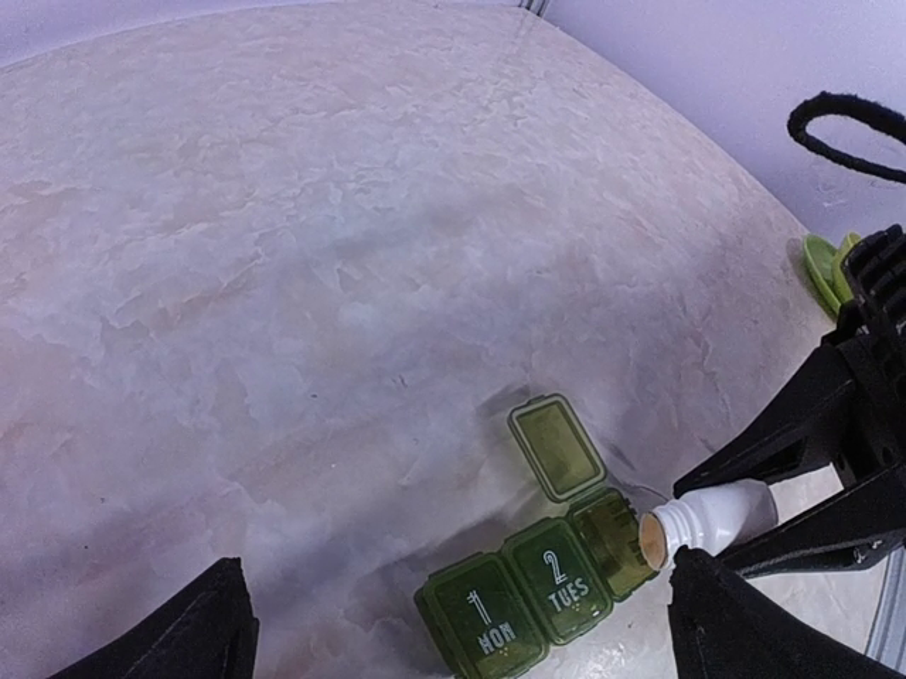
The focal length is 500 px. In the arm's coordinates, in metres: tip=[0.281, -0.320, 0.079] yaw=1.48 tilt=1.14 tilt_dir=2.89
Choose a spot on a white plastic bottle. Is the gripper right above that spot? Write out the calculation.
White plastic bottle: at (715, 517)
Where the gripper would land: (394, 619)
Error right in the picture ≈ 0.095 m
Error up in the picture ≈ 0.023 m
Picture right, in the arm's axes = (cos(yaw), sin(yaw)) = (cos(1.48), sin(1.48)) = (0.091, 0.996)
Picture up, in the arm's axes = (-sin(yaw), cos(yaw)) = (-0.996, 0.091)
Move = error right × picture right + error up × picture up = 0.095 × (0.091, 0.996) + 0.023 × (-0.996, 0.091) = (-0.014, 0.097) m
Goal = tip + move = (0.281, -0.320) + (-0.014, 0.097) = (0.267, -0.223) m
Distance to move = √((-0.014)² + 0.097²) = 0.098 m
Lined up (within 0.02 m)? 0.098 ≥ 0.02, so no
